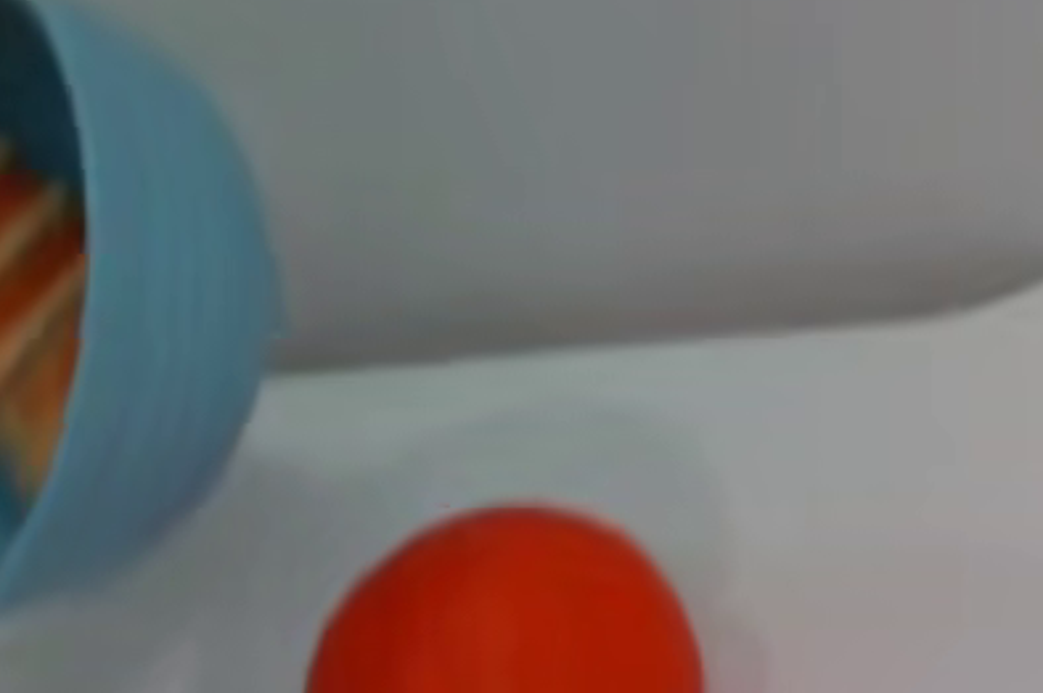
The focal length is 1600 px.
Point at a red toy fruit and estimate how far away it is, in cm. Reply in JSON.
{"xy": [520, 636], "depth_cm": 32.6}
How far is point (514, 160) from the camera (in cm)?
54.1
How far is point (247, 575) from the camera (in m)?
0.500
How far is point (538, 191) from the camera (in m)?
0.544
